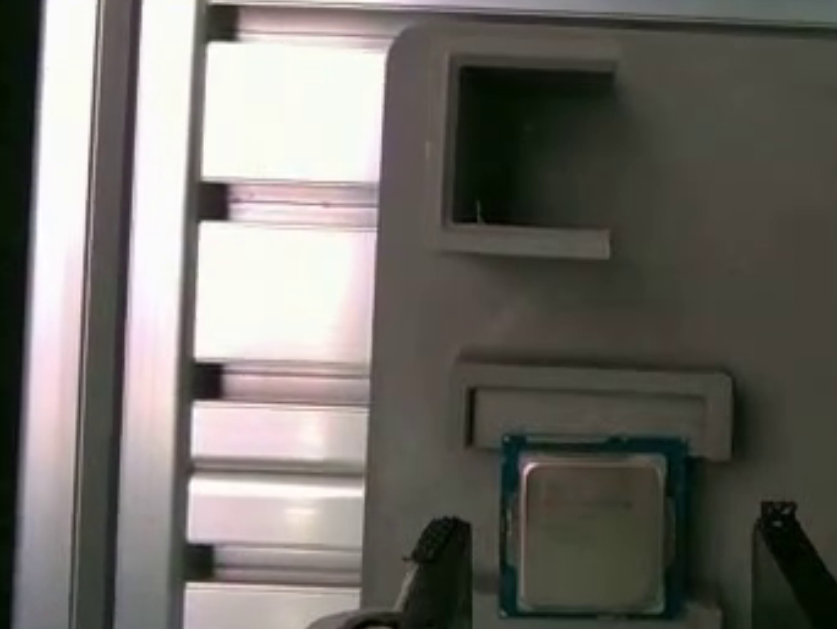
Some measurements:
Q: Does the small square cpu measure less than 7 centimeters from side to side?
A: Yes.
